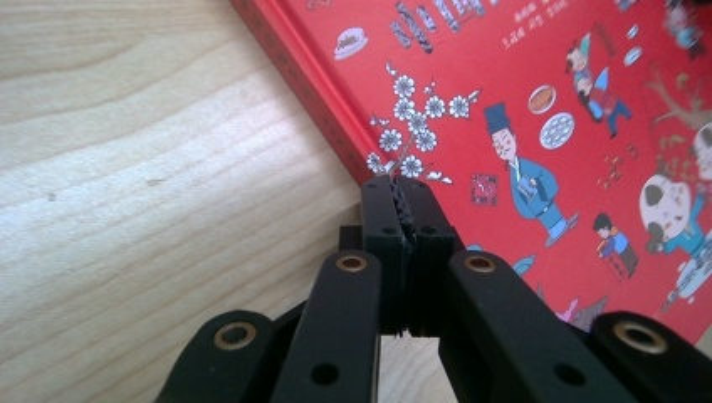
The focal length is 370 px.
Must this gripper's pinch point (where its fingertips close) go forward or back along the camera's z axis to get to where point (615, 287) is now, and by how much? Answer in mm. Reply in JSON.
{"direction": "forward", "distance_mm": 26}

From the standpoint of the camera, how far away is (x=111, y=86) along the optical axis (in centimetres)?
8.8

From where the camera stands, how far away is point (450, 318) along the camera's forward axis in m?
0.073

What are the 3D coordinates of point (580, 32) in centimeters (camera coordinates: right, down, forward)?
(8.8, -6.6, 14.2)

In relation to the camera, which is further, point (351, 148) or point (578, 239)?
point (578, 239)

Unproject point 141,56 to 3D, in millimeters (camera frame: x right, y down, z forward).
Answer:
(-55, -37, 93)

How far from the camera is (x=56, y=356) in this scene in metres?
0.072

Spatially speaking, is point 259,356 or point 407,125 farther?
point 407,125

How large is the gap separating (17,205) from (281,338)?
0.205 feet

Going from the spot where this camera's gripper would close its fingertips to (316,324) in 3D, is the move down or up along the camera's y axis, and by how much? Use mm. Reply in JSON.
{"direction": "down", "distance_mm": 17}

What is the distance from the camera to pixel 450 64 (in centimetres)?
11.4

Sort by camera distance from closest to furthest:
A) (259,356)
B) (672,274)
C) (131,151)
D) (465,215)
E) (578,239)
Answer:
(259,356) < (131,151) < (465,215) < (578,239) < (672,274)

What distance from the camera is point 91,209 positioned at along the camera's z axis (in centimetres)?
8.1

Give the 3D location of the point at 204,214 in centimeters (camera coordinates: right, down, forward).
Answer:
(-3.8, 0.3, 9.2)

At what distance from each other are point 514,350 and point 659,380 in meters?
0.019

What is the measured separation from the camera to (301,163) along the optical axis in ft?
0.354

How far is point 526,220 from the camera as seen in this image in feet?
0.390

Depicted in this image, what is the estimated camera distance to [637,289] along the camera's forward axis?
0.473ft

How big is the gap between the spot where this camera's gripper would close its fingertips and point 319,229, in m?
0.022

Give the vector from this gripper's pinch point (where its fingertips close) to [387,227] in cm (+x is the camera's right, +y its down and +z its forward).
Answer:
(-0.4, 0.3, -3.7)

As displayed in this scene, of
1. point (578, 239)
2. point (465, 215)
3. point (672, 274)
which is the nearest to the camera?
point (465, 215)

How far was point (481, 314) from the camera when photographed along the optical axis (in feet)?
0.191

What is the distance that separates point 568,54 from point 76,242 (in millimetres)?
167

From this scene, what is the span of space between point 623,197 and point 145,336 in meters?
0.167

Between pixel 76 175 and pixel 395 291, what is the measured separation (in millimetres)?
75

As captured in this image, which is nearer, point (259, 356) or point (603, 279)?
point (259, 356)

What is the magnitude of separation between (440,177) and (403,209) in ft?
0.091
